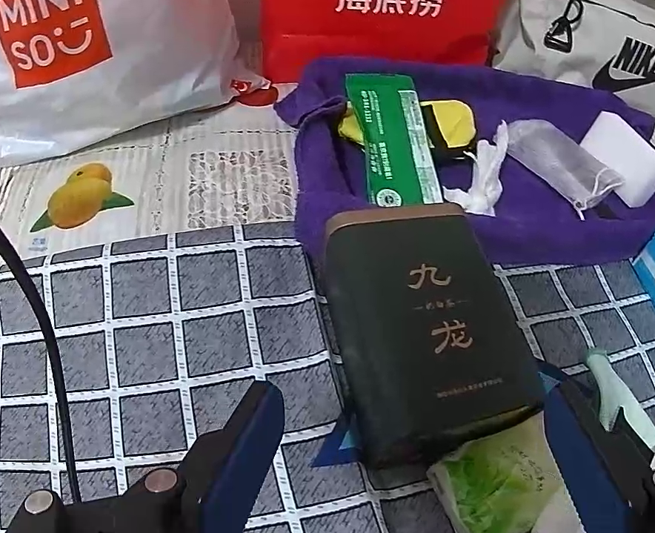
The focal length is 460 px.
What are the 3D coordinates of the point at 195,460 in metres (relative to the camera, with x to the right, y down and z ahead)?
(-0.028, 0.038, 0.084)

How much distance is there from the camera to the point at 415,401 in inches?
6.94

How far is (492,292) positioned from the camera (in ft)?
0.69

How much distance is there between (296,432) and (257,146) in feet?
0.76

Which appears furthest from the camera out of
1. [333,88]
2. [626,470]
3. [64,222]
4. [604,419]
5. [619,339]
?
[333,88]

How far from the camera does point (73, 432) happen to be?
0.21 m

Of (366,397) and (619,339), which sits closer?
(366,397)

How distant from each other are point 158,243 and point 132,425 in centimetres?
10.9

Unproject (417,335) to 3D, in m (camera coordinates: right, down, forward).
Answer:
(0.039, 0.030, 0.194)

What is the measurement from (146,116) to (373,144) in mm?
186

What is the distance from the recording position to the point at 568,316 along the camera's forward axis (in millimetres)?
272

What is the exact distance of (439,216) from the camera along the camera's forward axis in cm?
23.7

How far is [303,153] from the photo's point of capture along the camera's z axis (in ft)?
0.98

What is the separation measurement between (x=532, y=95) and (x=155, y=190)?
0.36 m

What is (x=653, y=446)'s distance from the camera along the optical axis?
0.650 ft

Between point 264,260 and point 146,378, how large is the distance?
0.325ft

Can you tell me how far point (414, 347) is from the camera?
0.624ft

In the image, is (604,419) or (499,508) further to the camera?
(604,419)

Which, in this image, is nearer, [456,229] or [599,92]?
[456,229]

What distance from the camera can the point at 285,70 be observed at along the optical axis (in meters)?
0.41

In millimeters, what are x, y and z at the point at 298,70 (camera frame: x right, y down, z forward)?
(-33, -188, 412)

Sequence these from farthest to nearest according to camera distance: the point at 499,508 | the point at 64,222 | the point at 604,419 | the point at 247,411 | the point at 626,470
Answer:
1. the point at 64,222
2. the point at 604,419
3. the point at 499,508
4. the point at 247,411
5. the point at 626,470

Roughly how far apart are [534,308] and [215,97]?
11.98 inches
